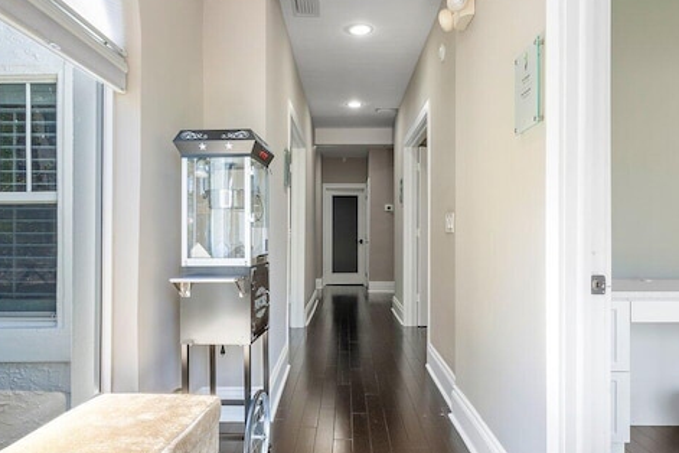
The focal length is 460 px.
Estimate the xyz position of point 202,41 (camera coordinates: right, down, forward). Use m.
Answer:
(-0.82, -1.11, 2.87)

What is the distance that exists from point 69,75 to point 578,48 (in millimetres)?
1839

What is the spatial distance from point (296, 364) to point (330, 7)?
283 centimetres

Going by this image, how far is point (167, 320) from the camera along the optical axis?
2338 mm

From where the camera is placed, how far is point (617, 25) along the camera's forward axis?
259cm

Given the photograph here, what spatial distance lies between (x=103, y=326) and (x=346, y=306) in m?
5.04

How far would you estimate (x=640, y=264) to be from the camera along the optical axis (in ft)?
8.30

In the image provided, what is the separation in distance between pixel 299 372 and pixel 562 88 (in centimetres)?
289

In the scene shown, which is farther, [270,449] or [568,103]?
[270,449]

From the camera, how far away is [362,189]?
9.58 m

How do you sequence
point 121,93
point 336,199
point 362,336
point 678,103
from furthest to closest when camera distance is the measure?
point 336,199, point 362,336, point 678,103, point 121,93

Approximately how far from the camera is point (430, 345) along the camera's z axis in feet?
12.0

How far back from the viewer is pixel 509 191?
1.86m

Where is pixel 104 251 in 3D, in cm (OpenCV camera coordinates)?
(-97, 11, 199)

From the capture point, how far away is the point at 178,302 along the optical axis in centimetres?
247

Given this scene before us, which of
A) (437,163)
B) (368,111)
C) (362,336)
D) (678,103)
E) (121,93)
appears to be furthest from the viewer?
(368,111)

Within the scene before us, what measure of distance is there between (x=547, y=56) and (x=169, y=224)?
1856 millimetres

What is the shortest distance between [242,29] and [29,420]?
2304 mm

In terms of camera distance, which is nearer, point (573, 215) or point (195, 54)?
point (573, 215)

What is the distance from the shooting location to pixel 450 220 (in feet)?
10.1

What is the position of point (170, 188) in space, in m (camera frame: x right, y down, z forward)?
(-0.85, -0.19, 2.40)

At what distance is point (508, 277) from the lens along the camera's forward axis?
1.86 metres

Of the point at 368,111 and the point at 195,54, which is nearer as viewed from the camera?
the point at 195,54
